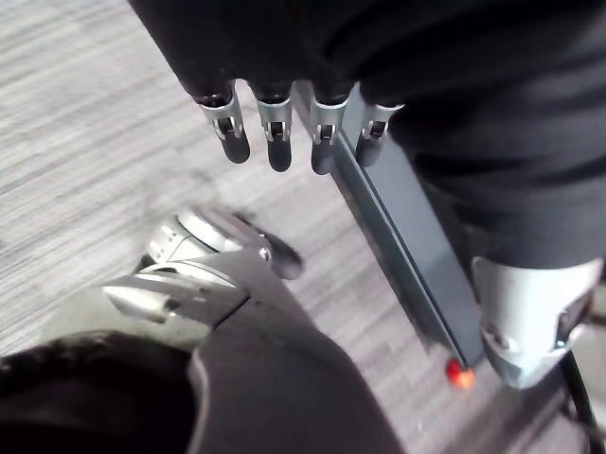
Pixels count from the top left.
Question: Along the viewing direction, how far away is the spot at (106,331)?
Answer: around 12.8 cm

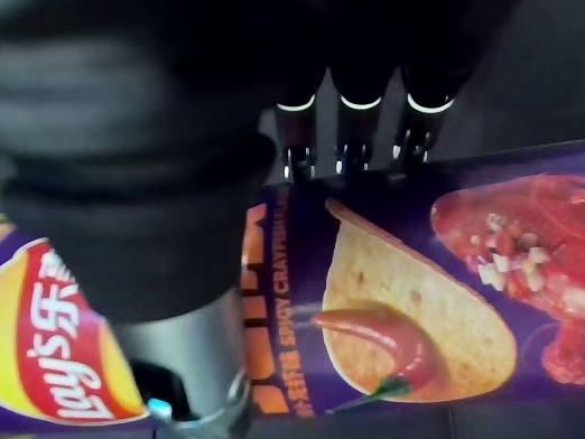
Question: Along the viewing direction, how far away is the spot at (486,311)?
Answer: around 8.6 cm

